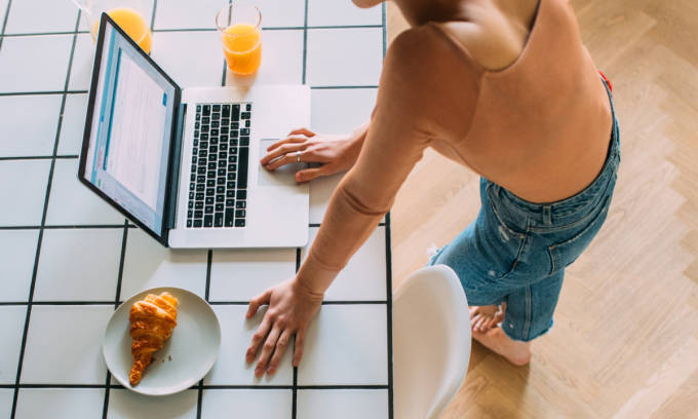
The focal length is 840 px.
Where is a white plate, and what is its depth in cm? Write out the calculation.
Pixel: (175, 350)
Opposite edges: (107, 365), (220, 329)
Span in pixels = sqrt((220 - 107)^2 + (365 - 329)^2) = 119 px
True span: about 23.4 cm
Distance from the camera = focal length * true span / span in pixels = 840 * 23.4 / 119 = 165.2 cm
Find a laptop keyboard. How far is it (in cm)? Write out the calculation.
Pixel: (220, 166)
Opposite edges: (214, 227), (225, 104)
Span in pixels = sqrt((225 - 214)^2 + (227 - 104)^2) = 123 px
True span: about 26.7 cm
Distance from the camera = focal length * true span / span in pixels = 840 * 26.7 / 123 = 182.3 cm
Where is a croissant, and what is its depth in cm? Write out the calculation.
Pixel: (150, 330)
Opposite edges: (131, 384), (162, 293)
Span in pixels = sqrt((162 - 131)^2 + (384 - 293)^2) = 96 px
True span: about 18.8 cm
Distance from the camera = focal length * true span / span in pixels = 840 * 18.8 / 96 = 164.5 cm
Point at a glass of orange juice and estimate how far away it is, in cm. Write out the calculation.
Pixel: (240, 37)
Opposite edges: (236, 3), (246, 74)
Span in pixels = sqrt((246 - 236)^2 + (74 - 3)^2) = 72 px
True span: about 16.0 cm
Distance from the camera = focal length * true span / span in pixels = 840 * 16.0 / 72 = 186.7 cm
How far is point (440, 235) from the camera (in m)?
2.653
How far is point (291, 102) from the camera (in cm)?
187.7
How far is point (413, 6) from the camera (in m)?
1.327
